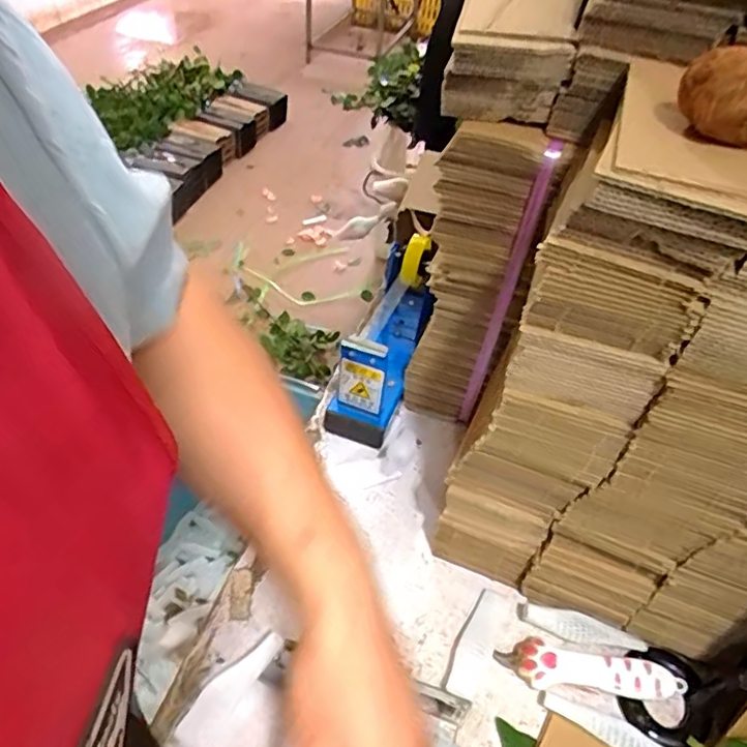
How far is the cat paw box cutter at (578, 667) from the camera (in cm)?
44.8
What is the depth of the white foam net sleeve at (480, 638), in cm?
46.0
